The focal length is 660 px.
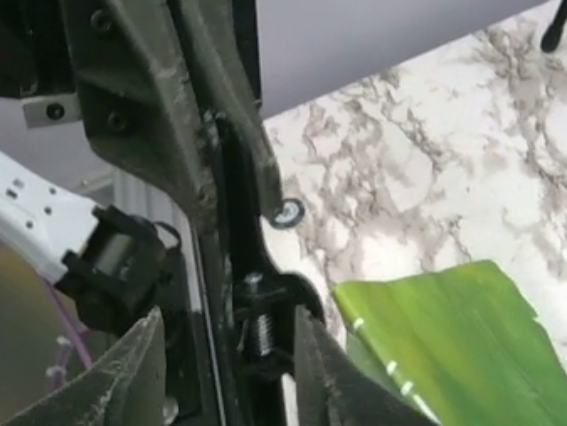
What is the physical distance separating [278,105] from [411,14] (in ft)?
0.616

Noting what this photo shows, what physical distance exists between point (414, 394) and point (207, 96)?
0.630ft

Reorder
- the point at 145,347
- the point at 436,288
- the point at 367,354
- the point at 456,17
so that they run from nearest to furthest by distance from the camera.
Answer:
1. the point at 145,347
2. the point at 367,354
3. the point at 436,288
4. the point at 456,17

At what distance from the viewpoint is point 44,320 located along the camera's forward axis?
0.694 metres

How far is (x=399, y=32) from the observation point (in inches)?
31.17

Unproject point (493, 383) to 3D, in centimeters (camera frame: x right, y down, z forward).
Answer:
(10.5, 8.5, 32.9)

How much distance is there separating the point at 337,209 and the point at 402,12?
10.43 inches

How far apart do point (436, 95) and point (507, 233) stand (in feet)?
0.681

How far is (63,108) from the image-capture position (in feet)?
0.702

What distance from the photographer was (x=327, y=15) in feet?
2.490

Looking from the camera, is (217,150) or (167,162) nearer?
(217,150)

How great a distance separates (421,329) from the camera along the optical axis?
340mm

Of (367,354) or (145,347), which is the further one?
(367,354)

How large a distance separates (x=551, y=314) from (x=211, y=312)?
0.996 ft

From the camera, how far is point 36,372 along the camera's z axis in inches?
25.51

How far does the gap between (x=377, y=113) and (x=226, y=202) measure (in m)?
0.604

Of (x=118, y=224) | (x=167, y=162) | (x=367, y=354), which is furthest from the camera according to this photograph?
(x=118, y=224)

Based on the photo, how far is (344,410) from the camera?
90mm

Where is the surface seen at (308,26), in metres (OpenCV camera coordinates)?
(0.028, -0.211, 0.763)

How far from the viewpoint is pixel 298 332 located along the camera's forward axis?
144 mm

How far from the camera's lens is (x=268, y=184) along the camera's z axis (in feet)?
0.507

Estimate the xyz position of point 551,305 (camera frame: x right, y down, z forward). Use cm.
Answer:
(20.9, 7.3, 52.1)

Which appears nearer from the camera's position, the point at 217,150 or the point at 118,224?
the point at 217,150
